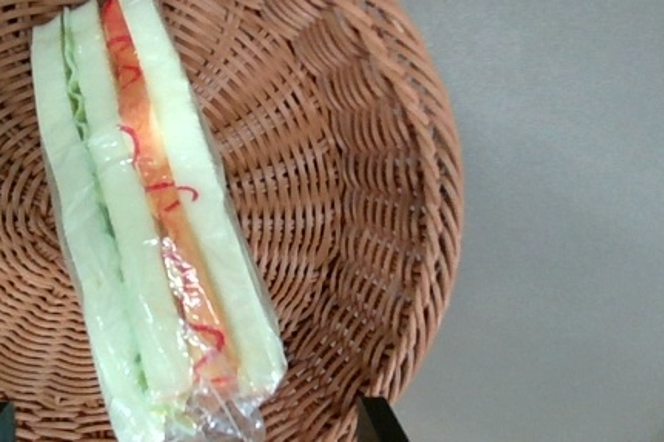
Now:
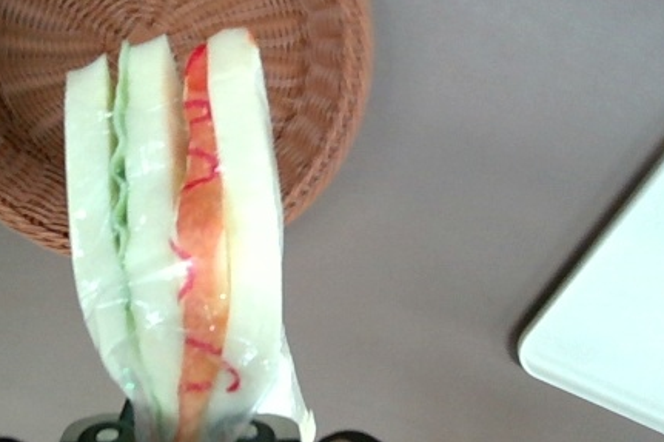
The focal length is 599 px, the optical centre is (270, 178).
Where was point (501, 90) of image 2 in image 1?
[584, 294]
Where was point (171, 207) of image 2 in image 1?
moved
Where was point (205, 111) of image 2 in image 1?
moved
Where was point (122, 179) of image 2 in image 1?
moved
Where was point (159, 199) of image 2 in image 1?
moved
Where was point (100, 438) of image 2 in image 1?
on the gripper
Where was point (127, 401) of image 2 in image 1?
on the gripper
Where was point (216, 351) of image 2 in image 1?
moved
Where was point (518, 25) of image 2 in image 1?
[620, 217]
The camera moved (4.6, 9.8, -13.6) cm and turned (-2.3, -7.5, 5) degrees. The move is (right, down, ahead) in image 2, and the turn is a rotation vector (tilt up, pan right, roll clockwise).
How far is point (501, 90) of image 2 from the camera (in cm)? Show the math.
Match in image 1: (584, 294)
Lens distortion: small
With the camera's turn undone = (584, 294) rotated by (2.3, 7.5, -5) degrees = (698, 244)
Parallax in x = 698 - 501 = 197 px
Pixels from centre = 698 - 270 = 428 px
Depth = (focal length * move right - pixels from centre * move ahead) / parallax = (599 * 4.6 - 428 * (-13.6)) / 197 = (2755.4 - (-5820.8)) / 197 = 8576.2 / 197 = 43.5 cm
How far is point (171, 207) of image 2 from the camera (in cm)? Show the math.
Match in image 1: it moved, so can't triangulate
Depth ~ 12.5 cm
